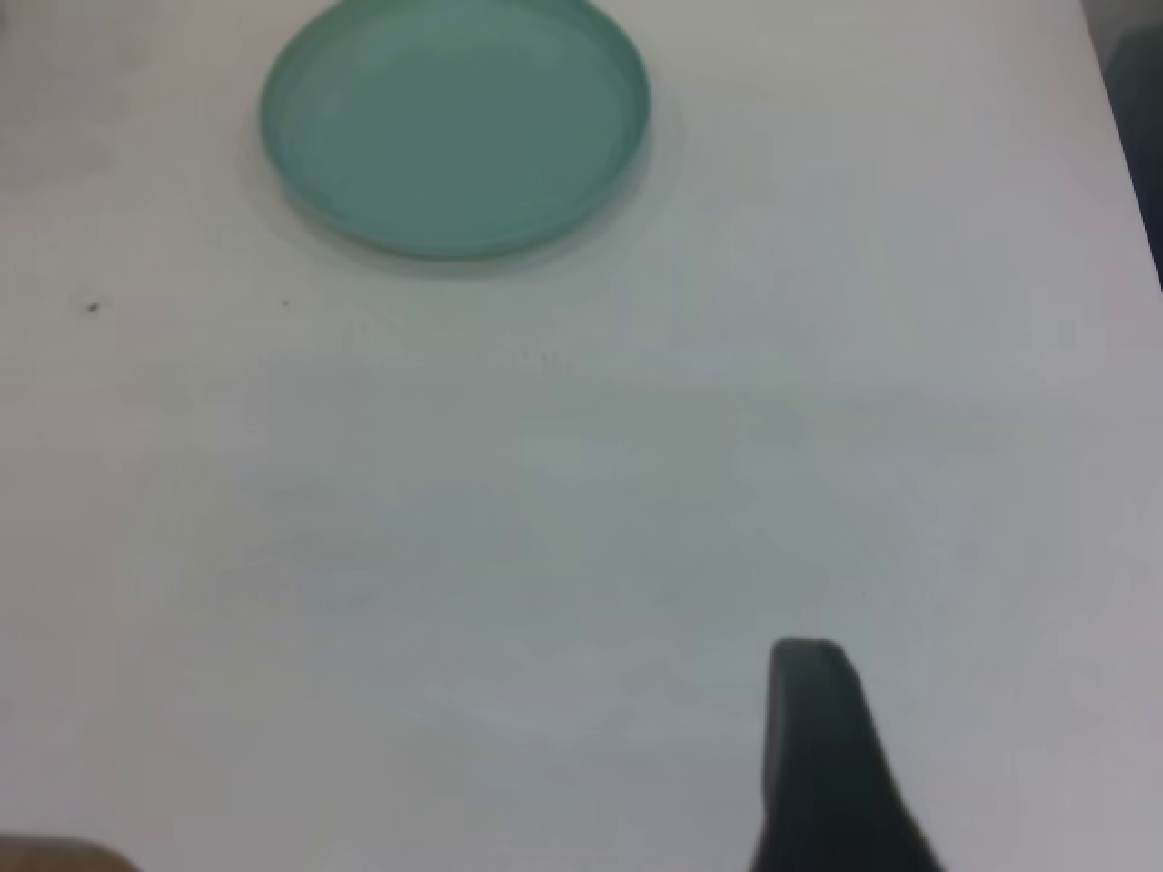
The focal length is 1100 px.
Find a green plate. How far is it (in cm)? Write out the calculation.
Location: (442, 128)
Edge pixels: (262, 128), (644, 128)
Size in the image = 644 − 262 = 382 px
Actual size ≈ 19.9 cm
Distance from the camera = focal length × actual size / size in the image = 1100 × 19.9 / 382 = 57.3 cm
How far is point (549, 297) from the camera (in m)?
0.543
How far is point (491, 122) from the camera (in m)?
0.595
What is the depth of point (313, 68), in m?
0.610
